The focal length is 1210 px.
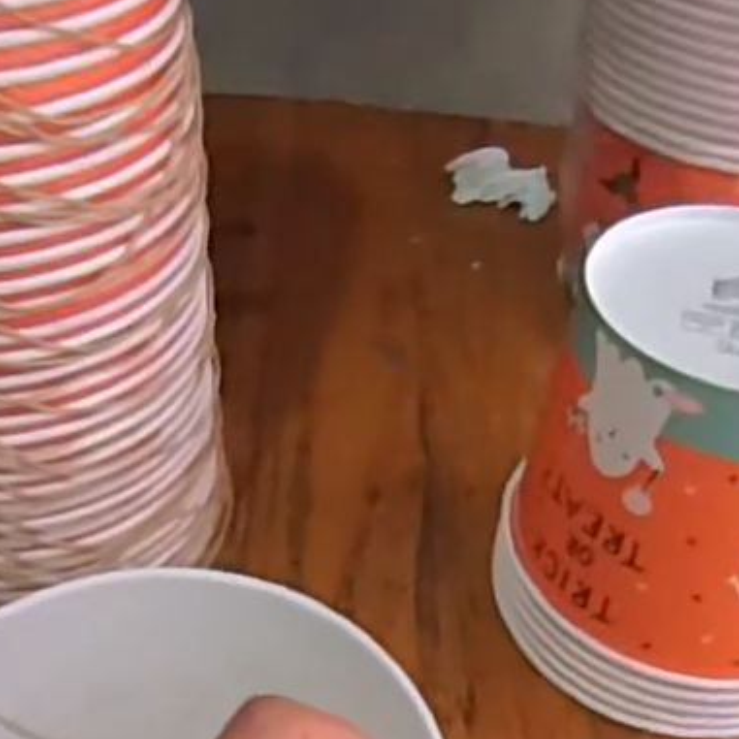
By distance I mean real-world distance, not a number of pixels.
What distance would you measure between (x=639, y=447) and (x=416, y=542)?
168 mm

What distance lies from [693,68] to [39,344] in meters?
0.346

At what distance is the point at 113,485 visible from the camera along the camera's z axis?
49.2 centimetres

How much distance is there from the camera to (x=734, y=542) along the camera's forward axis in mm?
442

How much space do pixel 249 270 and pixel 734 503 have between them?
1.331 ft

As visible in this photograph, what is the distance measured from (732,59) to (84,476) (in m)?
0.356

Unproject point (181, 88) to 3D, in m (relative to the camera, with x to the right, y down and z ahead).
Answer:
(-0.067, -0.101, 0.436)

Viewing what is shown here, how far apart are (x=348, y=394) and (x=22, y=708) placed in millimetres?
332

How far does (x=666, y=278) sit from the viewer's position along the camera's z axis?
47.5cm

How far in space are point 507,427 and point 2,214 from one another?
32.1 cm

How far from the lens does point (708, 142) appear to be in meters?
0.600

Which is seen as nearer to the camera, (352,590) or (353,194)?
(352,590)

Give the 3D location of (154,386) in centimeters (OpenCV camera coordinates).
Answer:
(-8.4, 0.7, 48.0)

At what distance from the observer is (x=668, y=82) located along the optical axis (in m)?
0.601

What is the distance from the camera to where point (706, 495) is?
432 mm

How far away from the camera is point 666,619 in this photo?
0.465 metres

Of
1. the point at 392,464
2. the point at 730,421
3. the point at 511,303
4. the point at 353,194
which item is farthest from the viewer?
the point at 353,194

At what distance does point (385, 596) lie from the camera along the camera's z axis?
1.818 feet

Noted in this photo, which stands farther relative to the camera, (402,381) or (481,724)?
(402,381)

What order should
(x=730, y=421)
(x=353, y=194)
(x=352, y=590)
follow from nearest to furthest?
(x=730, y=421)
(x=352, y=590)
(x=353, y=194)

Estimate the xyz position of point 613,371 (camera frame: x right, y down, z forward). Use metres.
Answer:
(0.089, 0.001, 0.438)

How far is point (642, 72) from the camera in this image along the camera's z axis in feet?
1.996
